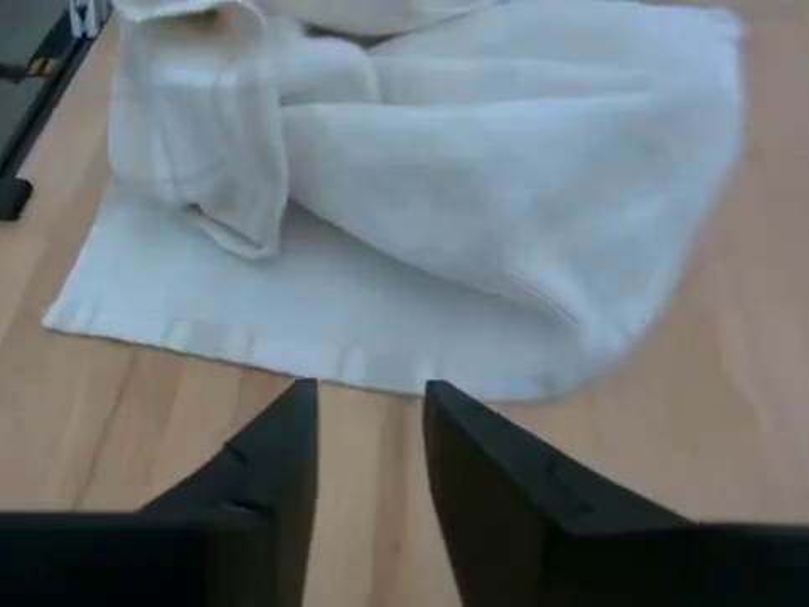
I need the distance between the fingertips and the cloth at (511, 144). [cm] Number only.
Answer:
11.3
